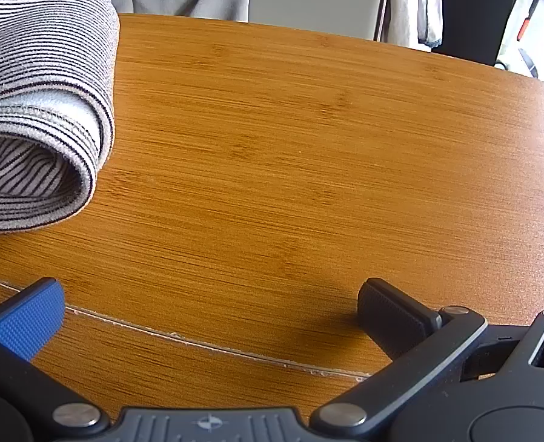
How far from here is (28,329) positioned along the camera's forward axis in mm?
100

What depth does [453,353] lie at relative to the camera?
7.4 cm

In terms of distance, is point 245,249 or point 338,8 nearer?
point 245,249

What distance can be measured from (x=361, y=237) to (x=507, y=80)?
224mm

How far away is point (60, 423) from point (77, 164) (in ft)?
0.373

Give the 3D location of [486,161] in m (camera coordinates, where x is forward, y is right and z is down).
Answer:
(0.232, 0.121, -0.030)

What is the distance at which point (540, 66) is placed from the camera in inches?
68.42

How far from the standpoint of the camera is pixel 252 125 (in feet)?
0.769

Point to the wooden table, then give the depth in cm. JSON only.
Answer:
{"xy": [326, 153], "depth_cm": 22.2}

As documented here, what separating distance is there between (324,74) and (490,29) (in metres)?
1.081

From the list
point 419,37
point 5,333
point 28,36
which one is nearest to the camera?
point 5,333

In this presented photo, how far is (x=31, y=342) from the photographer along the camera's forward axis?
0.102 meters

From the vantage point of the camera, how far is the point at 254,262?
6.73 inches

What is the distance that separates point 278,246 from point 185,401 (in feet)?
0.235

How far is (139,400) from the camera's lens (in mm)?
128

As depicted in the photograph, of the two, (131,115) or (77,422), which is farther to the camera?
(131,115)

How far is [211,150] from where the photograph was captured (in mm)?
215

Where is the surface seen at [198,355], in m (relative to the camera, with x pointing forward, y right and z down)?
(0.142, -0.023, 0.044)
